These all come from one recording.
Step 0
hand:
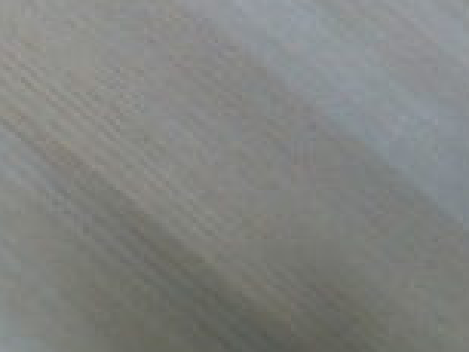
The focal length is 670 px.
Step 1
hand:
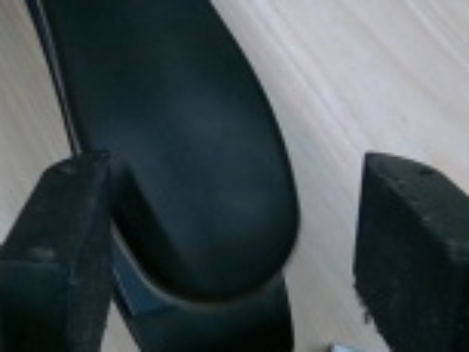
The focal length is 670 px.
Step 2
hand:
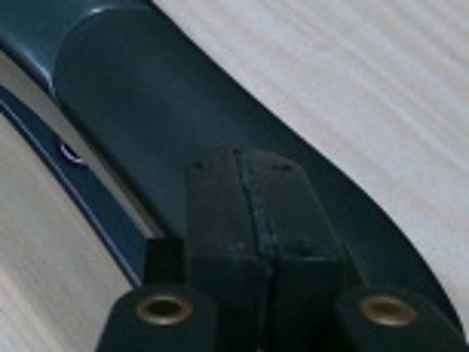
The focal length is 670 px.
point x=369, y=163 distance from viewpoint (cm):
20
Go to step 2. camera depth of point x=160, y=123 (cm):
14
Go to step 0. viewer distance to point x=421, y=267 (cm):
14
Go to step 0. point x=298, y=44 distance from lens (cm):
14
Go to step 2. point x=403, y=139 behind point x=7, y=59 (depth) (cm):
5
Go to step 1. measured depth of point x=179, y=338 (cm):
18
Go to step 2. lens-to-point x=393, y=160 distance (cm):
20
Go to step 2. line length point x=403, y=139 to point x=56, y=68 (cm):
10
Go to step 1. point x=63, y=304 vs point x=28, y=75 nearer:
point x=63, y=304
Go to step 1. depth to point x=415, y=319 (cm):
8
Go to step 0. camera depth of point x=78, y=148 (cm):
14
